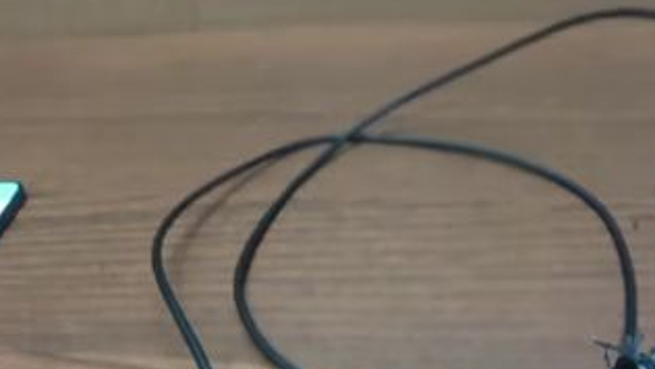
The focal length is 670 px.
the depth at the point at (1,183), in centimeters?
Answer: 42.7 cm
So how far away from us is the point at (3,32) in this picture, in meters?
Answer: 0.640 m
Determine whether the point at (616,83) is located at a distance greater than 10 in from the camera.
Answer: Yes
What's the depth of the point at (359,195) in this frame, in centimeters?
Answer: 39.3 cm
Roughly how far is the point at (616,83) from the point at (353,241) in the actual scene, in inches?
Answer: 9.6 in
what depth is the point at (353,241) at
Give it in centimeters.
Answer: 36.3 cm
